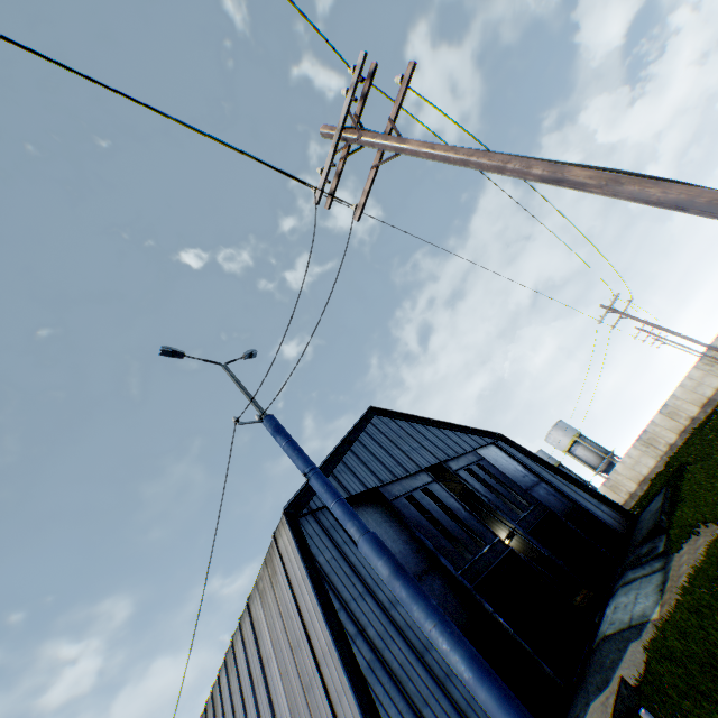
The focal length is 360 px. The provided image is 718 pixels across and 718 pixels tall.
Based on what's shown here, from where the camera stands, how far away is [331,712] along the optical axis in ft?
35.1

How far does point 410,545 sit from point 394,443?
7.71 m

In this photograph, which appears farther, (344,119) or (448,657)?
(344,119)

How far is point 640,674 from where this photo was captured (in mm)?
10633

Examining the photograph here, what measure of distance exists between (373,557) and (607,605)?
19618 millimetres

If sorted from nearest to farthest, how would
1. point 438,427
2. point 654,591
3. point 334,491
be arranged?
1. point 334,491
2. point 654,591
3. point 438,427

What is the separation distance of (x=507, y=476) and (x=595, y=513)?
706 centimetres

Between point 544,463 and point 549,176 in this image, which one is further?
point 544,463

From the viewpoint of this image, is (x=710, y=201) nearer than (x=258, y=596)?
Yes

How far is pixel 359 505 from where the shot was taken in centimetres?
1827

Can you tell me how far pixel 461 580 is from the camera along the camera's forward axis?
15.6 meters

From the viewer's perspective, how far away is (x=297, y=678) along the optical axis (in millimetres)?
12641

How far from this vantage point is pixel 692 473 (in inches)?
899

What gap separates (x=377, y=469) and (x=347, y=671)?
35.1 feet

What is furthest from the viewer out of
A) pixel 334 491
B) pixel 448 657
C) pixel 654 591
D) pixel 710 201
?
pixel 654 591

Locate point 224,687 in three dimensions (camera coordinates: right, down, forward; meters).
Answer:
(-6.68, 16.34, 17.88)

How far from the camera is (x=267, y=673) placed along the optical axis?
1448 cm

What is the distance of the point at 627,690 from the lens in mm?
9914

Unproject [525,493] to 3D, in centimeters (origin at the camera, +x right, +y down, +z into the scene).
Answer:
(1134, 913, 2444)

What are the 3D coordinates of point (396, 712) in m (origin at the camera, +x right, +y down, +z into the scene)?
(1.09, 10.26, 10.41)

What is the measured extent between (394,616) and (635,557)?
15.3 m

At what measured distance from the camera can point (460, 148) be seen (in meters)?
4.59

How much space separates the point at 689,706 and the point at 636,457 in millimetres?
44301
